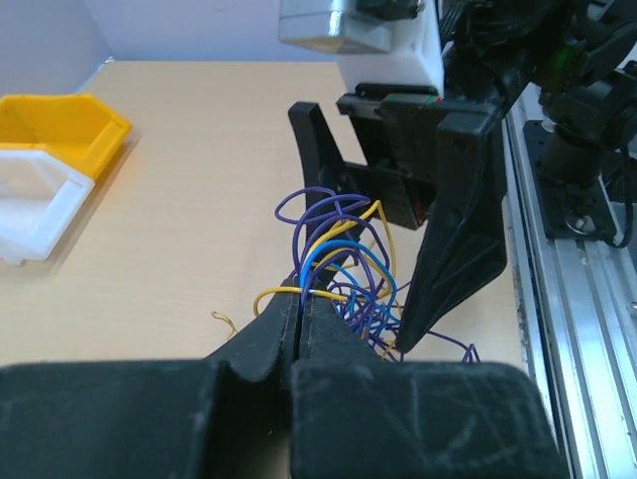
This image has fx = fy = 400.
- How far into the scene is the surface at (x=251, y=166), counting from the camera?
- 0.546 m
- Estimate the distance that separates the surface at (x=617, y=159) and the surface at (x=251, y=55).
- 0.612 m
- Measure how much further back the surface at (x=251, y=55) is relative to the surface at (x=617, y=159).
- 0.297 m
